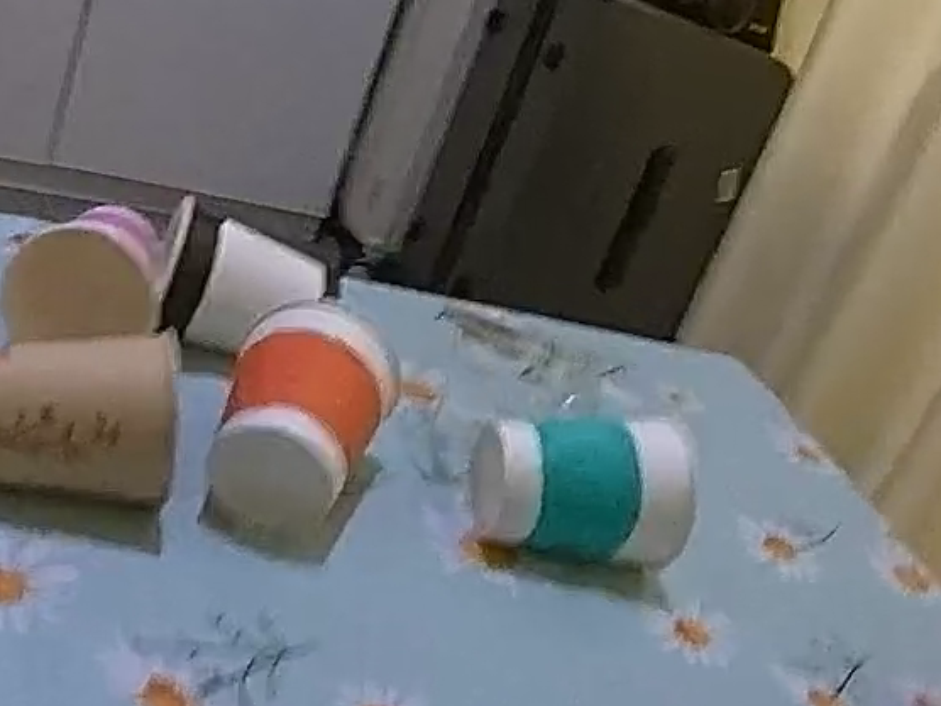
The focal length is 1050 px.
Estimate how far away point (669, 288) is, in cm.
150.2
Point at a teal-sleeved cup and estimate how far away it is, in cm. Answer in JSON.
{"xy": [589, 490], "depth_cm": 45.8}
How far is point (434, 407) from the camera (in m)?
0.572
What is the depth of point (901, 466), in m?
1.199
